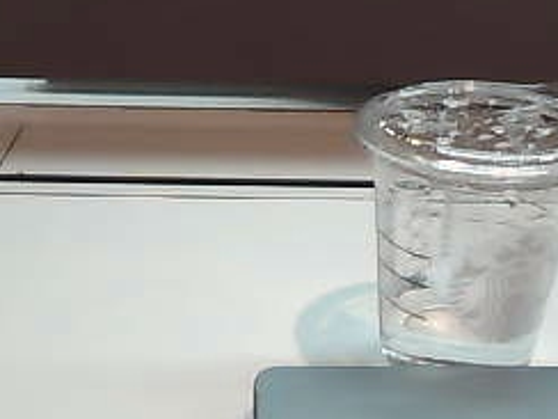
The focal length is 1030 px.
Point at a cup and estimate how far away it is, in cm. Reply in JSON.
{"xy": [485, 165], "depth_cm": 35.2}
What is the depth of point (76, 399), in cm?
40.9
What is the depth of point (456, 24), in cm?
69.1
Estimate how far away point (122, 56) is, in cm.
70.7
